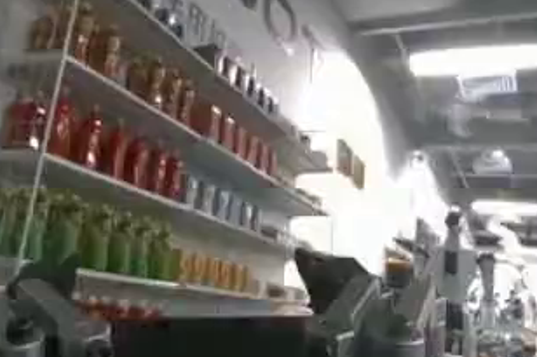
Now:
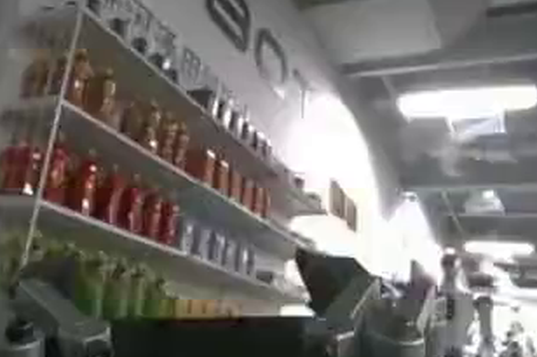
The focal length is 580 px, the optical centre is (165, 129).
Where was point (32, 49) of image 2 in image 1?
[35, 4]
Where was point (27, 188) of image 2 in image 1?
[32, 142]
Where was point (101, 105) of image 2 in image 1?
[106, 60]
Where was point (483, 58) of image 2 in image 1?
[497, 15]
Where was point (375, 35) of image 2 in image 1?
out of view
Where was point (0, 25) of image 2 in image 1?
out of view
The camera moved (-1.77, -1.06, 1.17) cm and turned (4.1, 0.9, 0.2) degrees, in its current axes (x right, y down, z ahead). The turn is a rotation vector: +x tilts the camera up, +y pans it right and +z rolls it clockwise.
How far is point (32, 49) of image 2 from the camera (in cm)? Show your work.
Same point in image 1: (35, 4)
Lens distortion: small
With the camera's turn undone = (35, 4) rotated by (-4.1, -0.9, -0.2) degrees = (27, 47)
Parallax in x = 27 - 32 = -5 px, too small to triangulate
Depth: about 197.2 cm
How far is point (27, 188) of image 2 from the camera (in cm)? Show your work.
Same point in image 1: (32, 142)
Lens distortion: small
With the camera's turn undone = (32, 142) rotated by (-4.1, -0.9, -0.2) degrees = (22, 184)
Parallax in x = 22 - 27 = -5 px, too small to triangulate
Depth: about 174.5 cm
